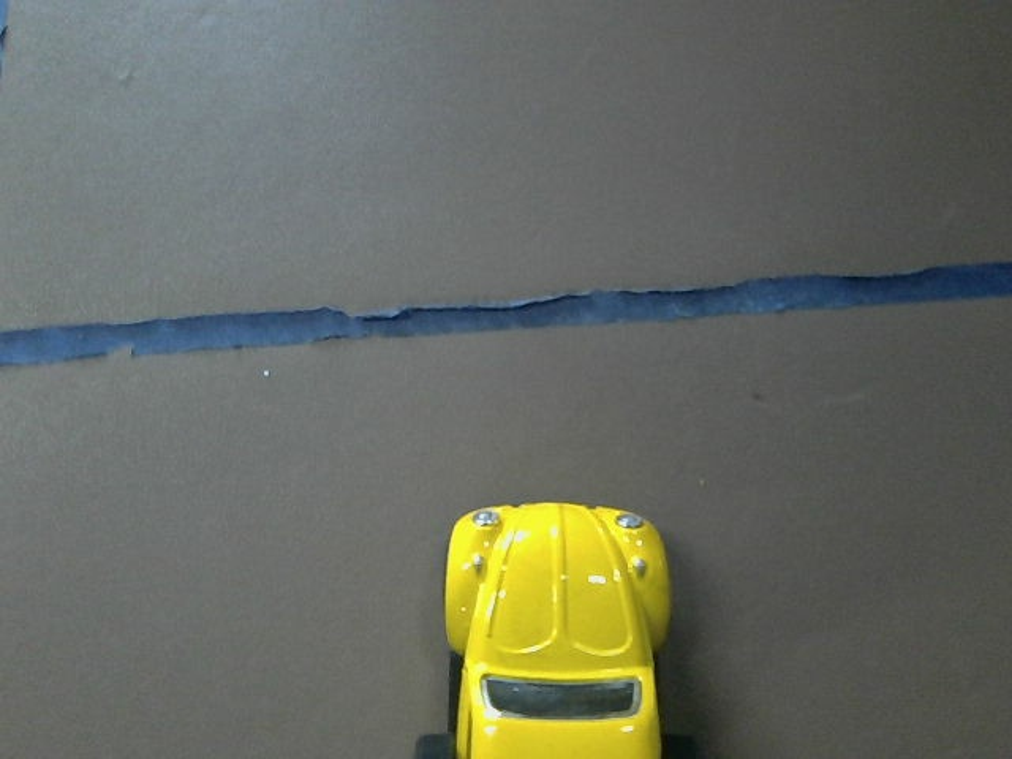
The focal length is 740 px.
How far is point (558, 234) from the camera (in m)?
0.196
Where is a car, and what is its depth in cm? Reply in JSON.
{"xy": [557, 601], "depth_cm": 13.5}
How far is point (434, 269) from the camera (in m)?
0.193
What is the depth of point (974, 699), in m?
0.166
